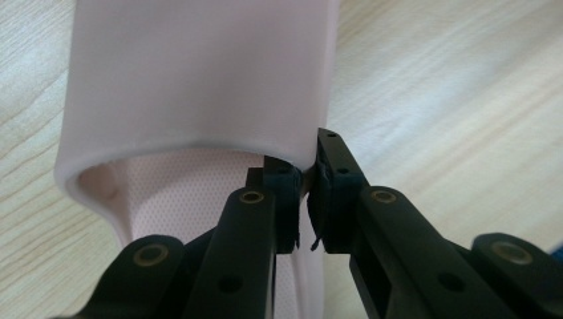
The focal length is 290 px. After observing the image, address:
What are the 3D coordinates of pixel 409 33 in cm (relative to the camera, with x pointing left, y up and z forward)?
(-6.7, 6.6, 15.1)

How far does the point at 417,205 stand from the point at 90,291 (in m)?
0.19

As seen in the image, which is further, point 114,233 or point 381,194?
point 114,233

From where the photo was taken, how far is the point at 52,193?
149 millimetres

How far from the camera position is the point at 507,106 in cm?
16.1

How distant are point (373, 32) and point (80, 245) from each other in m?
0.19

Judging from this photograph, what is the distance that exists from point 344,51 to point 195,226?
0.396ft

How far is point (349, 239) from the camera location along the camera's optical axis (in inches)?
3.48

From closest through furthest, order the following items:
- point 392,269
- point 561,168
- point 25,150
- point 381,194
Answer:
point 392,269 < point 381,194 < point 25,150 < point 561,168

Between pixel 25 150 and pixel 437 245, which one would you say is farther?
pixel 25 150

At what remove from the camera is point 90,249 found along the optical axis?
155 mm

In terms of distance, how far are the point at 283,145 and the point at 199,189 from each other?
2.83 inches

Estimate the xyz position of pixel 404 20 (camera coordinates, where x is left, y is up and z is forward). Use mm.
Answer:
(-64, 73, 150)

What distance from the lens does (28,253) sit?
153 mm

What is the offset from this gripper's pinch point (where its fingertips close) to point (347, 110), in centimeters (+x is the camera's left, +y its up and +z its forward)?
(-3.0, 2.1, 4.7)

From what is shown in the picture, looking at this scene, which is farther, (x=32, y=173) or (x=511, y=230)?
(x=511, y=230)

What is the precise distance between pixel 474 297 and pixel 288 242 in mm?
52

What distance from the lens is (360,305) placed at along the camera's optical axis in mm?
172

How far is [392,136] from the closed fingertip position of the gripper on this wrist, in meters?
0.08

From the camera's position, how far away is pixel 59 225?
152 millimetres

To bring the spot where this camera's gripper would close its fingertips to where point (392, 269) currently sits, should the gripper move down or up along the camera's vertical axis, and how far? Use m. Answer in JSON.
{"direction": "down", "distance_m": 0.027}

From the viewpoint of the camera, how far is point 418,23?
0.15m

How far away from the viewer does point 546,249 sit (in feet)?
0.58

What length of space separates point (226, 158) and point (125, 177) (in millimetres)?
51

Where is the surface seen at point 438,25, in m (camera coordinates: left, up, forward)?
(-0.083, 0.071, 0.151)

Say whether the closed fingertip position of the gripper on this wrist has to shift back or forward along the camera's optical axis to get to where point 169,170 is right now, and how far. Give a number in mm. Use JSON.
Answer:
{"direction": "forward", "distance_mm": 39}

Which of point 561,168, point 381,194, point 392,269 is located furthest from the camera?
point 561,168
